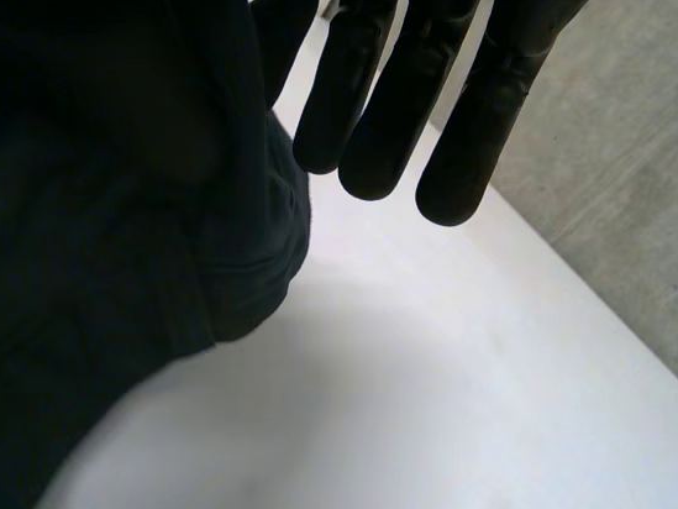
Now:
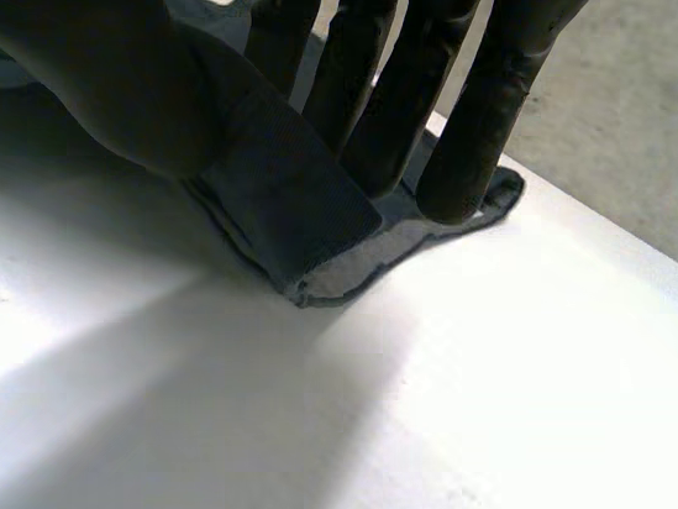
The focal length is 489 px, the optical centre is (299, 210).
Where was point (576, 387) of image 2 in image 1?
out of view
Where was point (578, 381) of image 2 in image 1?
out of view
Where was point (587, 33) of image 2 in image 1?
out of view
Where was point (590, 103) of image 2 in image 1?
out of view
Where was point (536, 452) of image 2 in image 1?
out of view
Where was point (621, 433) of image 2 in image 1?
out of view
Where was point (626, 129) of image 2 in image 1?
out of view
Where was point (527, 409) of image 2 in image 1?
out of view
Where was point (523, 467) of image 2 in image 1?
out of view
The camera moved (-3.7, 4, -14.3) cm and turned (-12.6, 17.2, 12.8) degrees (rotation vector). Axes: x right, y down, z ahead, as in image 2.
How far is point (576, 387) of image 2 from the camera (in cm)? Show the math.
In image 1: out of view, so can't triangulate
Depth by eye: about 32.8 cm
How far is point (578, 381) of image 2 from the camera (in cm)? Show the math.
In image 1: out of view, so can't triangulate
Depth by eye: about 33.4 cm
